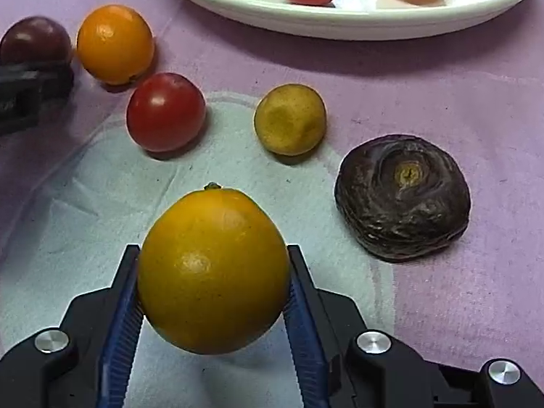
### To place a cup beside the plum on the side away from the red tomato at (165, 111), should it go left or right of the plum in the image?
left

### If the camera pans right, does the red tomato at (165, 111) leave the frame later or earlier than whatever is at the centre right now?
earlier

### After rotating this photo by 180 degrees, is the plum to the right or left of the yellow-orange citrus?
right

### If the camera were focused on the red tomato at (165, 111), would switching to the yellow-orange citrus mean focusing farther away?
no

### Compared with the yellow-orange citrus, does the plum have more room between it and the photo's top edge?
no

